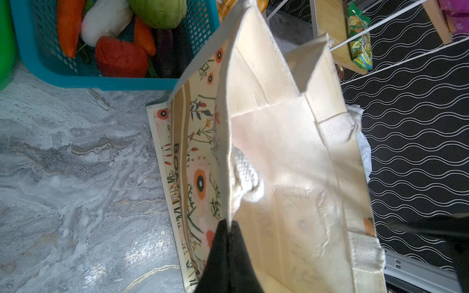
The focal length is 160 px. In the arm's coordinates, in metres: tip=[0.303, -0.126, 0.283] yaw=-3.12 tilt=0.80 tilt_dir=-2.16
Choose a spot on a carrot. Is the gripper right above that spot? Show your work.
Carrot: at (70, 26)
Where the gripper would land: (157, 185)
Gap right in the picture ≈ -0.138 m
Gap up in the picture ≈ 0.217 m
Picture right, in the arm's axes = (cos(yaw), sin(yaw)) = (cos(-3.12), sin(-3.12)) = (-1.000, -0.022)
Picture up, in the arm's axes = (-sin(yaw), cos(yaw)) = (0.022, -1.000)
Move = gap right × picture right + gap up × picture up = -0.138 × (-1.000, -0.022) + 0.217 × (0.022, -1.000) = (0.143, -0.214) m
New position = tip + move = (0.303, -0.126) + (0.143, -0.214) = (0.446, -0.340) m
Length of the move = √(0.143² + (-0.214)²) = 0.257 m
Lined up (within 0.02 m)? 0.257 ≥ 0.02, so no
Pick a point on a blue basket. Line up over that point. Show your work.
Blue basket: at (47, 68)
Where the gripper would land: (157, 185)
Gap right in the picture ≈ -0.139 m
Gap up in the picture ≈ 0.135 m
Picture right, in the arm's axes = (cos(yaw), sin(yaw)) = (cos(-3.12), sin(-3.12)) = (-1.000, -0.022)
Picture up, in the arm's axes = (-sin(yaw), cos(yaw)) = (0.022, -1.000)
Move = gap right × picture right + gap up × picture up = -0.139 × (-1.000, -0.022) + 0.135 × (0.022, -1.000) = (0.142, -0.132) m
New position = tip + move = (0.303, -0.126) + (0.142, -0.132) = (0.445, -0.258) m
Length of the move = √(0.142² + (-0.132)²) = 0.194 m
Lined up to begin with (within 0.02 m)? 0.194 ≥ 0.02, so no
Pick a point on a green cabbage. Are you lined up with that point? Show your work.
Green cabbage: at (162, 13)
Where the gripper would land: (157, 185)
Gap right in the picture ≈ -0.025 m, after correcting for the viewing angle (in raw pixels, the point is right of the landing spot)
Gap up in the picture ≈ 0.266 m
Picture right, in the arm's axes = (cos(yaw), sin(yaw)) = (cos(-3.12), sin(-3.12)) = (-1.000, -0.022)
Picture up, in the arm's axes = (-sin(yaw), cos(yaw)) = (0.022, -1.000)
Move = gap right × picture right + gap up × picture up = -0.025 × (-1.000, -0.022) + 0.266 × (0.022, -1.000) = (0.031, -0.265) m
New position = tip + move = (0.303, -0.126) + (0.031, -0.265) = (0.334, -0.391) m
Length of the move = √(0.031² + (-0.265)²) = 0.267 m
Lined up (within 0.02 m)? 0.267 ≥ 0.02, so no
